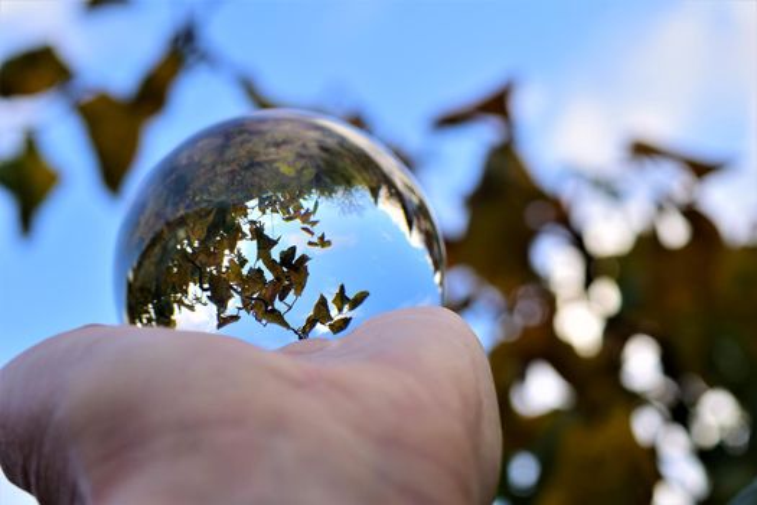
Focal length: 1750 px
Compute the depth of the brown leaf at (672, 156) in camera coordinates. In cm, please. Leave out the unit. 103.4
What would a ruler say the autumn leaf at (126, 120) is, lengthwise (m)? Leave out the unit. 0.080
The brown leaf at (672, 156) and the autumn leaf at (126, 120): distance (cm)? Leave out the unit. 31.9
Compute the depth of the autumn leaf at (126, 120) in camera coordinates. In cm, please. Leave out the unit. 99.0
